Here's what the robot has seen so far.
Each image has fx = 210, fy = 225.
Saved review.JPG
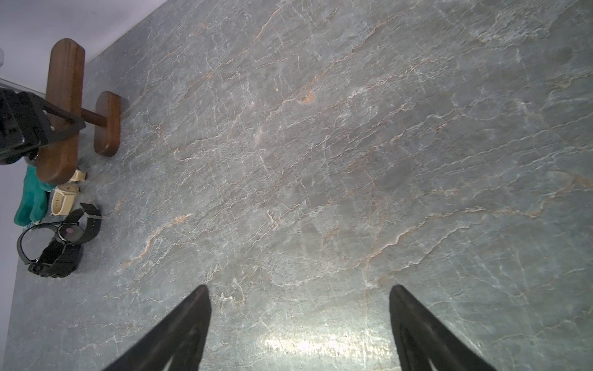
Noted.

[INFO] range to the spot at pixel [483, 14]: 19 cm
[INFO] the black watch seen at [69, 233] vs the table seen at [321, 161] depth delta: 15 cm
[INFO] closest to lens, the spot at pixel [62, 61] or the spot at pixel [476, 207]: the spot at pixel [476, 207]
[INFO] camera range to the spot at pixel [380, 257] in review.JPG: 19 cm
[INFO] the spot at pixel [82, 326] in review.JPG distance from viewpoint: 36 cm
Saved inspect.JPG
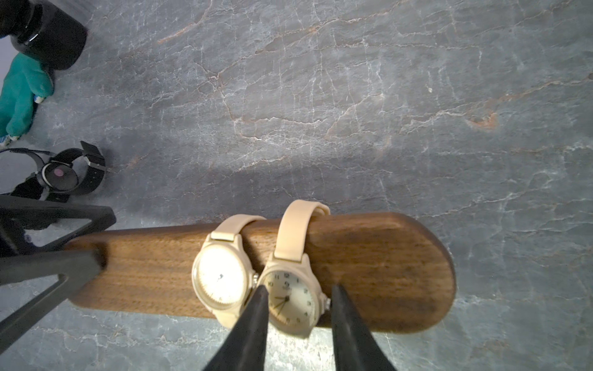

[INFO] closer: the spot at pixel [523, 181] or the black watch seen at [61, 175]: the spot at pixel [523, 181]
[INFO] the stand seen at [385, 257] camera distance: 9 cm
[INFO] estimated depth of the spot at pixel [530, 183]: 14 cm
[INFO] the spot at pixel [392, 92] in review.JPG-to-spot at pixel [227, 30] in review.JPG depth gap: 11 cm
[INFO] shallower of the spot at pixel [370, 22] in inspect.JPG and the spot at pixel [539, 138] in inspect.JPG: the spot at pixel [539, 138] in inspect.JPG
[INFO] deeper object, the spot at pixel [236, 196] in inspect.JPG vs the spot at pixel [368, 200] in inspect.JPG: the spot at pixel [236, 196] in inspect.JPG
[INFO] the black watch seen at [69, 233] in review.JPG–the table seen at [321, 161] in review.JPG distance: 48 cm
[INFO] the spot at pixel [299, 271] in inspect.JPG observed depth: 9 cm
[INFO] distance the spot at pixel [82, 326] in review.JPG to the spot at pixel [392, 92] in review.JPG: 58 cm
